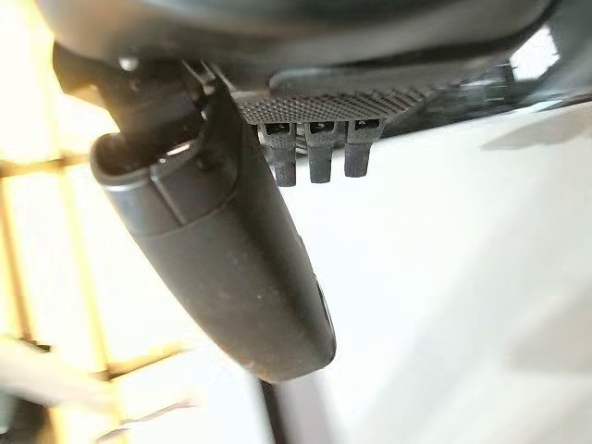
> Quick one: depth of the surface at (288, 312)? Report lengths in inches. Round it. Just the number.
3
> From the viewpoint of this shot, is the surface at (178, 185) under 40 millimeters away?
No
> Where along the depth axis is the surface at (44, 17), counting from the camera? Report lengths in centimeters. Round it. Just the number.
5
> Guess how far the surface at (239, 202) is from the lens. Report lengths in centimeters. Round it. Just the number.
6
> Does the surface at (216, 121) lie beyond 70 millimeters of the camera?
No
